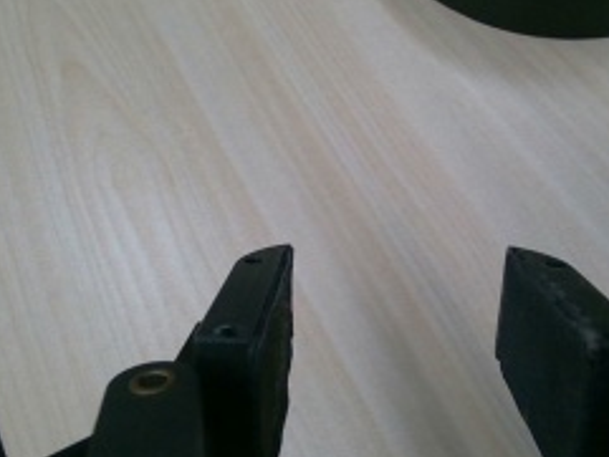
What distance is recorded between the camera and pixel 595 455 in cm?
6.9

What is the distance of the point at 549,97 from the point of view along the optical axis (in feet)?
0.57

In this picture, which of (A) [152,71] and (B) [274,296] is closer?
(B) [274,296]

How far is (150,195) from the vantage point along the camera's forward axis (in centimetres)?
19.3

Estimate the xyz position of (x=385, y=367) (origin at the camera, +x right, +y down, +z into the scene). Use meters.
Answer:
(0.024, 0.040, 0.157)

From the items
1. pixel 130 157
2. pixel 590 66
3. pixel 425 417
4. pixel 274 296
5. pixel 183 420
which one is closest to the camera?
pixel 183 420

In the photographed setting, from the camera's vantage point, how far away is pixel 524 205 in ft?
0.54

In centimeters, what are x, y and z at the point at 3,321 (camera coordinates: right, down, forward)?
(-10.0, 3.2, 19.0)

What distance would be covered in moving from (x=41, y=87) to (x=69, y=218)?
5.9 cm

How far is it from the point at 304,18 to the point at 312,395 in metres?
0.13

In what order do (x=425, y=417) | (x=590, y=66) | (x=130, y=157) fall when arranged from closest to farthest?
(x=425, y=417), (x=590, y=66), (x=130, y=157)

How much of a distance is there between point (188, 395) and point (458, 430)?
4.15 inches

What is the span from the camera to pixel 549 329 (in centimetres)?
7.7

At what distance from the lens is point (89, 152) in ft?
0.67

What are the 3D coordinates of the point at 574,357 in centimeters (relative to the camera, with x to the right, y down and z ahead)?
(3.6, 1.7, 6.9)

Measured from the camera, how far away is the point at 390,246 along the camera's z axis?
6.64 inches

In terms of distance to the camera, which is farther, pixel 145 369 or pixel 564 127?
pixel 564 127

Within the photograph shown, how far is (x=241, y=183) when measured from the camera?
187 mm

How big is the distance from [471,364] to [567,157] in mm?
71

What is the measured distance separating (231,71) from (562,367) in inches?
6.41

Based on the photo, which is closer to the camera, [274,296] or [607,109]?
[274,296]

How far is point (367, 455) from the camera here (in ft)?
0.49

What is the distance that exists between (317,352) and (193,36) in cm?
12.8
